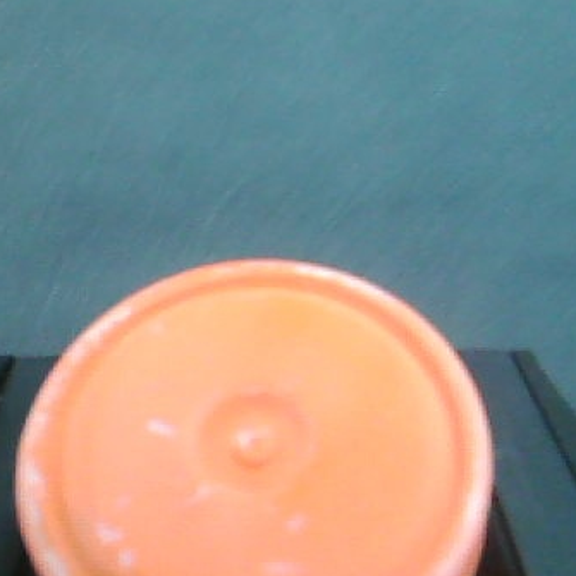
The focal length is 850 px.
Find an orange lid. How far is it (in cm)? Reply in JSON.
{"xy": [258, 441], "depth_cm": 8.5}
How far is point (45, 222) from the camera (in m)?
0.281
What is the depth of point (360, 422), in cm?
8.7
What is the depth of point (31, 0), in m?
0.387
